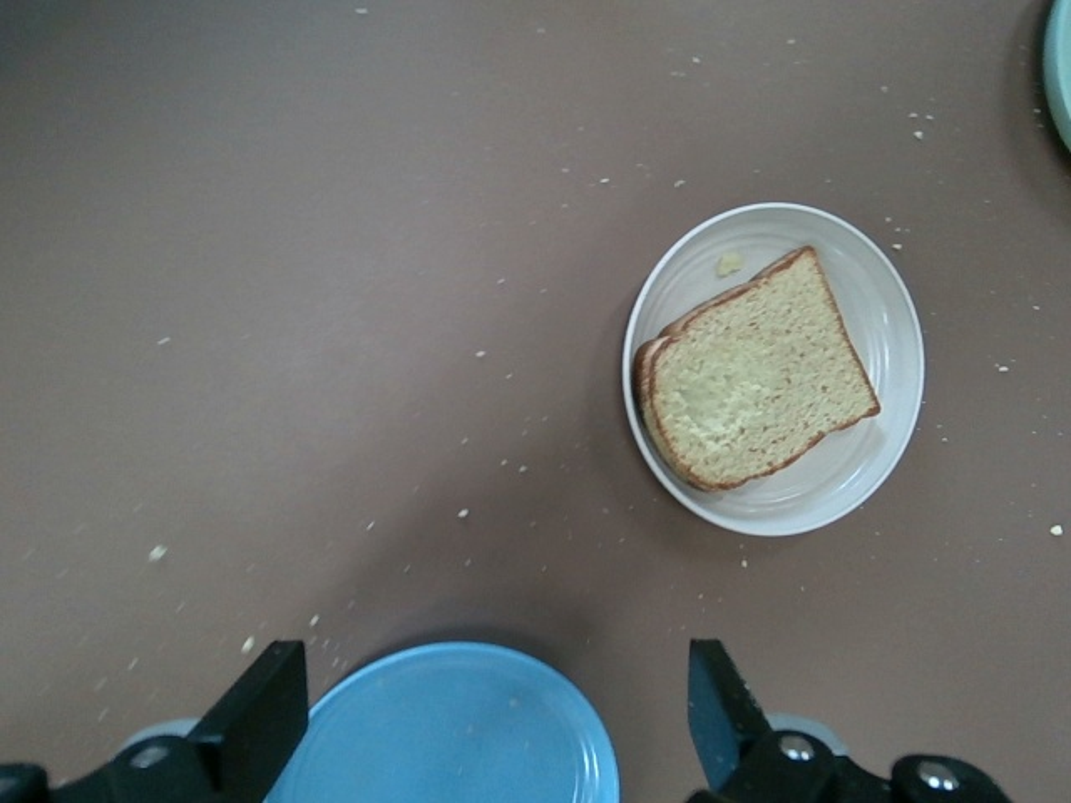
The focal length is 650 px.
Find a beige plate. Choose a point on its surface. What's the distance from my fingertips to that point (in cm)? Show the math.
Where the fingertips would meet: at (500, 653), depth: about 16.4 cm
Beige plate: at (871, 285), depth: about 40.0 cm
Forward = object depth - fingertip depth = 40.0 - 16.4 = 23.6 cm
Right of the fingertips: about 21.5 cm
Down from the fingertips: about -13.9 cm
Total distance = sqrt(forward^2 + right^2 + down^2) = sqrt(23.6^2 + 21.5^2 + (-13.9)^2) = 34.8 cm
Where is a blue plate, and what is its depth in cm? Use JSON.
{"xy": [452, 728], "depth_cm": 37.1}
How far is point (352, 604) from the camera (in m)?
0.366
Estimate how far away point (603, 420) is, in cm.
39.0
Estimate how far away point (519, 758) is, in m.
0.379
